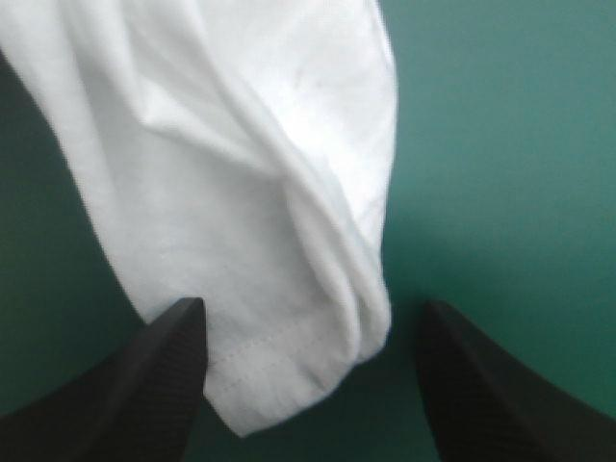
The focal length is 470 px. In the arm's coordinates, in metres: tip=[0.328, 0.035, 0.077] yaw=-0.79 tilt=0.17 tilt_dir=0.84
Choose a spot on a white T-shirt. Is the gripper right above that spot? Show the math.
White T-shirt: at (242, 184)
Going straight down, the gripper lands at: (312, 333)
Gap right in the picture ~ -0.017 m
Gap up in the picture ~ 0.038 m
Picture right, in the arm's axes = (cos(yaw), sin(yaw)) = (cos(-0.79), sin(-0.79)) = (0.704, -0.710)
Picture up, in the arm's axes = (-sin(yaw), cos(yaw)) = (0.710, 0.704)
Move = gap right * picture right + gap up * picture up = -0.017 * (0.704, -0.710) + 0.038 * (0.710, 0.704) = (0.015, 0.039) m
Goal = tip + move = (0.328, 0.035) + (0.015, 0.039) = (0.343, 0.074) m
Distance to move = sqrt(0.015**2 + 0.039**2) = 0.042 m
Lined up (within 0.02 m)? 0.042 >= 0.02, so no
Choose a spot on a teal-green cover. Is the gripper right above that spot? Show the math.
Teal-green cover: at (500, 144)
Going straight down, the gripper lands at: (312, 333)
Gap right in the picture ~ 0.045 m
Gap up in the picture ~ 0.048 m
Picture right, in the arm's axes = (cos(yaw), sin(yaw)) = (cos(-0.79), sin(-0.79)) = (0.704, -0.710)
Picture up, in the arm's axes = (-sin(yaw), cos(yaw)) = (0.710, 0.704)
Move = gap right * picture right + gap up * picture up = 0.045 * (0.704, -0.710) + 0.048 * (0.710, 0.704) = (0.066, 0.002) m
Goal = tip + move = (0.328, 0.035) + (0.066, 0.002) = (0.394, 0.037) m
Distance to move = sqrt(0.066**2 + 0.002**2) = 0.066 m
Lined up (within 0.02 m)? 0.066 >= 0.02, so no
